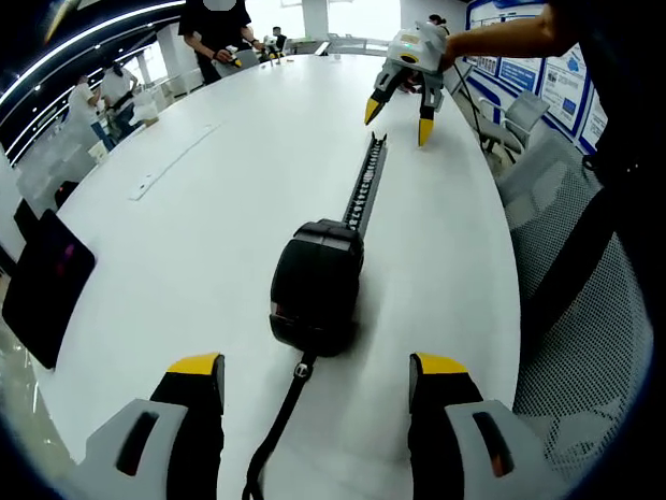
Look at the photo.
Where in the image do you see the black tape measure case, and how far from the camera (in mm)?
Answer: x=316, y=283, 114 mm
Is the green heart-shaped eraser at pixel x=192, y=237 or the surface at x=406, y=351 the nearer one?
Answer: Not found
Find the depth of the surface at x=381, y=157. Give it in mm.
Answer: 315
